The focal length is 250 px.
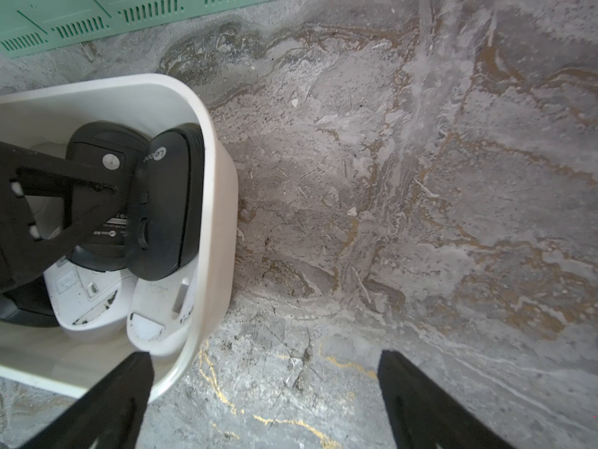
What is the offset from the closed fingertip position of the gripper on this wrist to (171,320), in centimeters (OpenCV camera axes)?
(-6.2, 0.2, 4.2)

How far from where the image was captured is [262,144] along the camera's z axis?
0.612ft

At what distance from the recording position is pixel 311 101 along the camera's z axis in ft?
0.60

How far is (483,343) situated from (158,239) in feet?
0.64

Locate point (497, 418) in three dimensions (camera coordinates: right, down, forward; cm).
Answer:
(10.6, 9.8, 15.3)

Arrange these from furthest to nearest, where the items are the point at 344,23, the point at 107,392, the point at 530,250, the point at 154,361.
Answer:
the point at 344,23, the point at 530,250, the point at 154,361, the point at 107,392

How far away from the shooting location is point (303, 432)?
16.5cm

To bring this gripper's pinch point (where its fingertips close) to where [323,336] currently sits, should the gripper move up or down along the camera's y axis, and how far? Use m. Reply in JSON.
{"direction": "down", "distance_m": 0.019}

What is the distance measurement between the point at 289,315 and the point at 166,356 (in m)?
0.08

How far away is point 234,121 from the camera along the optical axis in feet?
0.63

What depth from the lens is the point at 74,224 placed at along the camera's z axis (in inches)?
5.03

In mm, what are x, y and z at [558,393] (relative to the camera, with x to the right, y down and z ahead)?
(133, 81, 151)

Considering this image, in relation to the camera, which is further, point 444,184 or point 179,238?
point 444,184

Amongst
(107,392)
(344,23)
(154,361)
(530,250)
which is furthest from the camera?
(344,23)

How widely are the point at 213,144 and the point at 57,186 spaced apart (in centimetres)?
10.3

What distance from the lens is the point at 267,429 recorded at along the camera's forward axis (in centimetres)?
16.8

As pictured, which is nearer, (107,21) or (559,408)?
(559,408)

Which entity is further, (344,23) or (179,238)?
(344,23)

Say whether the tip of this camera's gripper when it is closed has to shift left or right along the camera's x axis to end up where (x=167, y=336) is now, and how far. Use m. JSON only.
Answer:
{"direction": "left", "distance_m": 0.064}

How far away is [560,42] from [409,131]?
0.297ft

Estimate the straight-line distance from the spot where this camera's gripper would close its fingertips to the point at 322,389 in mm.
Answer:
90

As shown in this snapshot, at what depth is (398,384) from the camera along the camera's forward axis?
3.47 inches

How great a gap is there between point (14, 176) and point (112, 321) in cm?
9.8

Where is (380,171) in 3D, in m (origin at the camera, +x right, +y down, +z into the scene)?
(0.052, -0.033, 0.173)

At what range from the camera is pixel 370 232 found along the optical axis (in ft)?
0.56

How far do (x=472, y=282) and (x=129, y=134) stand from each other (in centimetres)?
24.0

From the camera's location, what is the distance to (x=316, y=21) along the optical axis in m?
0.19
